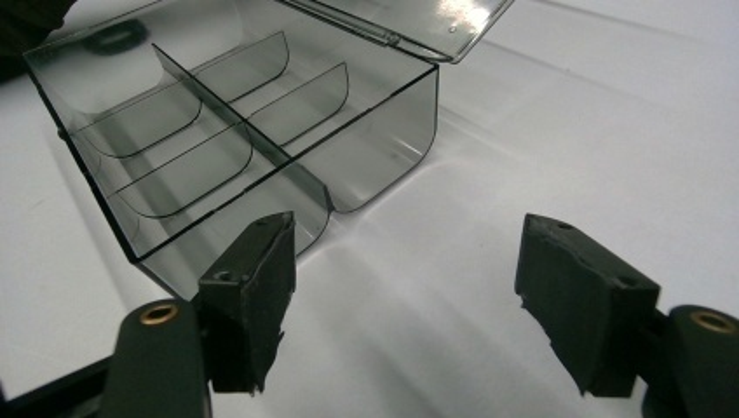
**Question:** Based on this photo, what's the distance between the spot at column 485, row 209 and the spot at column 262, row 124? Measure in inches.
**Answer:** 4.5 in

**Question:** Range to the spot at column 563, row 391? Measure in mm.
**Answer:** 110 mm

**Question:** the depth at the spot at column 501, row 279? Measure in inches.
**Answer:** 5.3 in

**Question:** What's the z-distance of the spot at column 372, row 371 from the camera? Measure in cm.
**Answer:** 12.1 cm

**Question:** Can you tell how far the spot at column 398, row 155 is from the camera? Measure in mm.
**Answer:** 160 mm

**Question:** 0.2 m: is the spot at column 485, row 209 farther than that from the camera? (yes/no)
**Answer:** No

